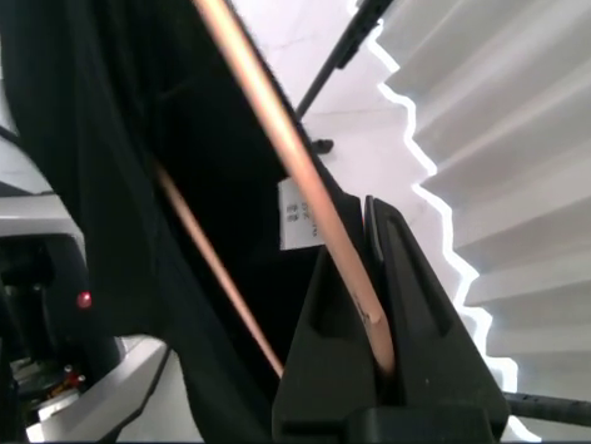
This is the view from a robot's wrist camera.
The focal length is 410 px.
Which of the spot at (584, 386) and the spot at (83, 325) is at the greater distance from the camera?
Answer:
the spot at (584, 386)
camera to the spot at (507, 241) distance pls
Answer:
120.0 cm
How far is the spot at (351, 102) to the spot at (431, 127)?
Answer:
31.3 cm
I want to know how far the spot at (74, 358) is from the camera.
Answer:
79.4 cm
